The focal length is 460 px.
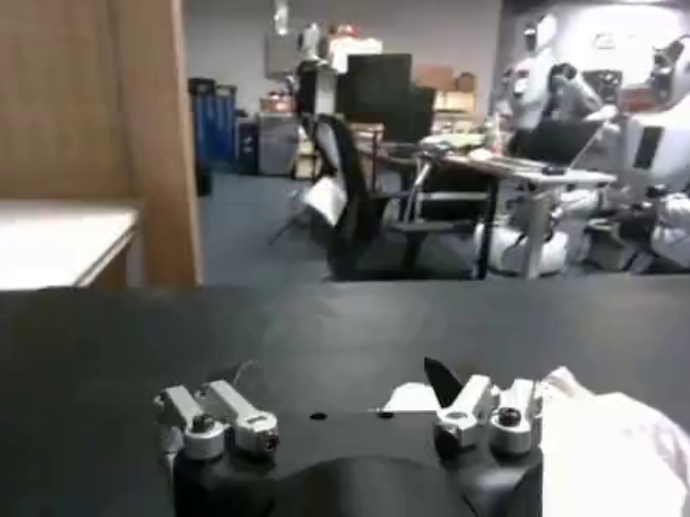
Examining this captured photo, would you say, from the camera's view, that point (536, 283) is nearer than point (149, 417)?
No

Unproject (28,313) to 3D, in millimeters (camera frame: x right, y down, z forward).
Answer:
(-360, 63, 506)

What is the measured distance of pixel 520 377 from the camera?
17.13 inches

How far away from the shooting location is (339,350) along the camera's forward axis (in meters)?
0.468

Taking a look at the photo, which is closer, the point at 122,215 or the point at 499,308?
the point at 499,308

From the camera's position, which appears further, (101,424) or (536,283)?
(536,283)

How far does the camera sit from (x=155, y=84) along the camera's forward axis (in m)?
1.008

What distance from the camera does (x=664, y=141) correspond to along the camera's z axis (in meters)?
1.804

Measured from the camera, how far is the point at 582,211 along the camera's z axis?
215.2 centimetres

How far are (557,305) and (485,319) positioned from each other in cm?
11.2

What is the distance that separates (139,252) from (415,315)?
83.4 cm

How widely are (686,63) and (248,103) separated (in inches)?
214.62

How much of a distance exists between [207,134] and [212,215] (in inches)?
97.69

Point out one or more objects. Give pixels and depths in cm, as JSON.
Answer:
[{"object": "shirt", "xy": [612, 453], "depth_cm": 30.9}]

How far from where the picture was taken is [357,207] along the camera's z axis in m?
1.696

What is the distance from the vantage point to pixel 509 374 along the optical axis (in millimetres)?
440

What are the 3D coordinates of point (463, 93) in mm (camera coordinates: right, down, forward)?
(1521, -2143, 6092)

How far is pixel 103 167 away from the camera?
1299mm
